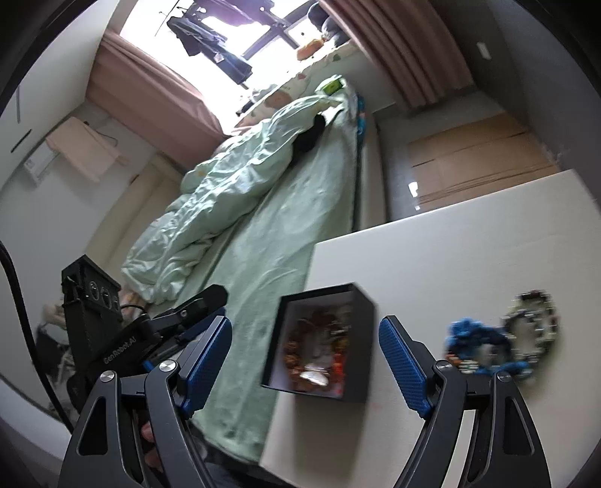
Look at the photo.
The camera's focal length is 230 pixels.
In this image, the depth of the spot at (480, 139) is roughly 73.0 centimeters.
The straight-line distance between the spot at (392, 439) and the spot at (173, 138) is 237.8 centimeters.
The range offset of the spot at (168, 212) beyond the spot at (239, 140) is 18.9 centimeters.
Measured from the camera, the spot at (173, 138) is 168.5 centimeters away.
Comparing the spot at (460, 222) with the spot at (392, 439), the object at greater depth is the spot at (460, 222).
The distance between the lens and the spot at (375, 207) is 70.9 centimeters.
